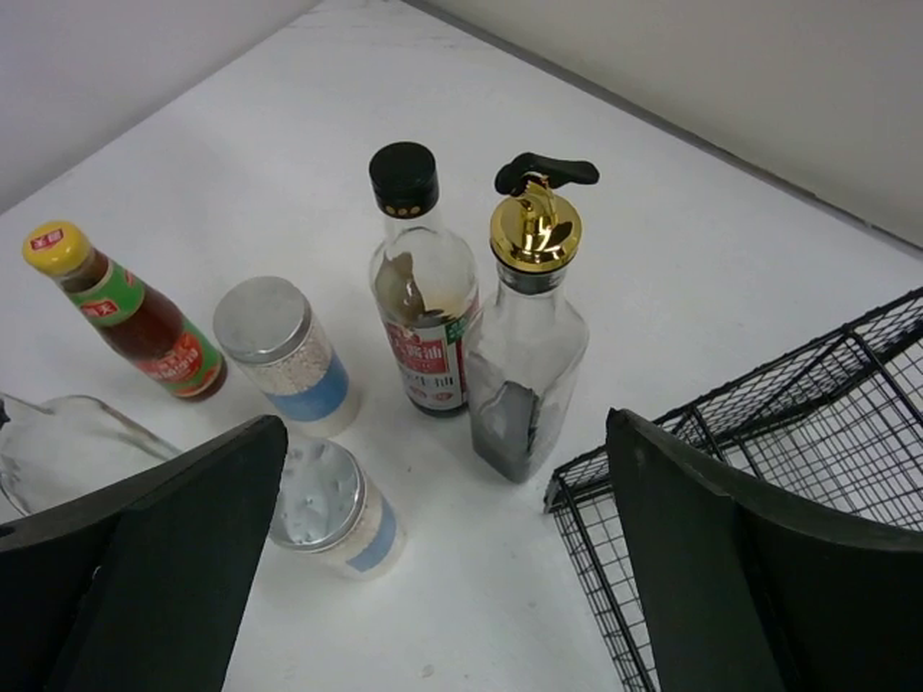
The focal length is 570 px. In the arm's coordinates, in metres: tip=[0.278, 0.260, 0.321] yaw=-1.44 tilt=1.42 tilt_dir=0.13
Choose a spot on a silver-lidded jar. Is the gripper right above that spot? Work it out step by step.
Silver-lidded jar: pixel (267, 327)
Going straight down, the gripper lands at: (478, 592)
Error right in the picture ≈ -0.118 m
Error up in the picture ≈ 0.129 m
Picture right, in the arm's axes = (cos(yaw), sin(yaw)) = (cos(-1.44), sin(-1.44)) = (0.130, -0.991)
Picture up, in the arm's axes = (-sin(yaw), cos(yaw)) = (0.991, 0.130)
Move = error right * picture right + error up * picture up = -0.118 * (0.130, -0.991) + 0.129 * (0.991, 0.130) = (0.112, 0.134) m
Target = tip + move = (0.278, 0.260) + (0.112, 0.134) = (0.390, 0.394) m
Length of the move = sqrt(0.112^2 + 0.134^2) = 0.175 m
Lined up (within 0.02 m)? 0.175 >= 0.02, so no
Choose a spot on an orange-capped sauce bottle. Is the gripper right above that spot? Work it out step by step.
Orange-capped sauce bottle: pixel (133, 316)
Going straight down, the gripper lands at: (478, 592)
Error right in the picture ≈ -0.222 m
Error up in the picture ≈ 0.155 m
Picture right, in the arm's axes = (cos(yaw), sin(yaw)) = (cos(-1.44), sin(-1.44)) = (0.130, -0.991)
Picture up, in the arm's axes = (-sin(yaw), cos(yaw)) = (0.991, 0.130)
Move = error right * picture right + error up * picture up = -0.222 * (0.130, -0.991) + 0.155 * (0.991, 0.130) = (0.125, 0.240) m
Target = tip + move = (0.278, 0.260) + (0.125, 0.240) = (0.403, 0.500) m
Length of the move = sqrt(0.125^2 + 0.240^2) = 0.271 m
Lined up (within 0.02 m)? 0.271 >= 0.02, so no
